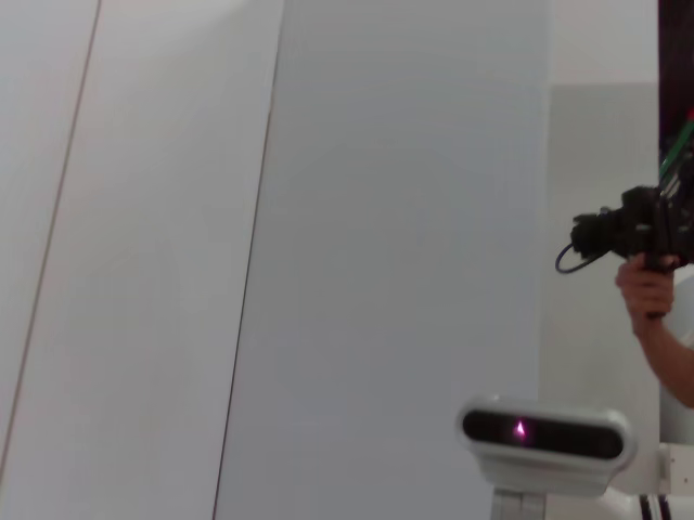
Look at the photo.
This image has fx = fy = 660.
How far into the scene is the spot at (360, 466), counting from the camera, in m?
Approx. 0.863 m
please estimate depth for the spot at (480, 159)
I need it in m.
Approx. 0.944 m
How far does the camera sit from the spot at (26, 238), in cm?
Approx. 52.5 cm
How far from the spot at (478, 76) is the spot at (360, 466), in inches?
Approx. 22.8 in
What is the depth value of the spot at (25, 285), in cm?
Approx. 52.6 cm
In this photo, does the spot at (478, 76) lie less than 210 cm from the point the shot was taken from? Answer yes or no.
Yes
